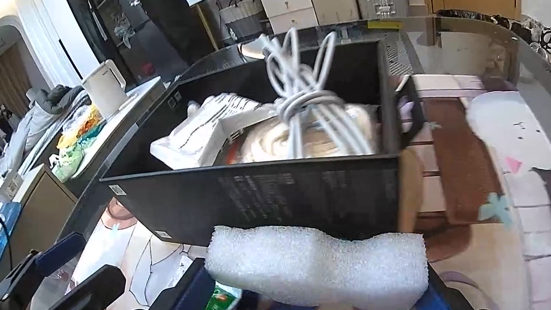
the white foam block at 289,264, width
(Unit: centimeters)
2.9

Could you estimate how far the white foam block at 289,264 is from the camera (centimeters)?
9.1

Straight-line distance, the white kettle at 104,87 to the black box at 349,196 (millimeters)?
1171

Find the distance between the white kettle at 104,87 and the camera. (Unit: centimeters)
77.4

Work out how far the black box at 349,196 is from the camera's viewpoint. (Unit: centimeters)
10.2

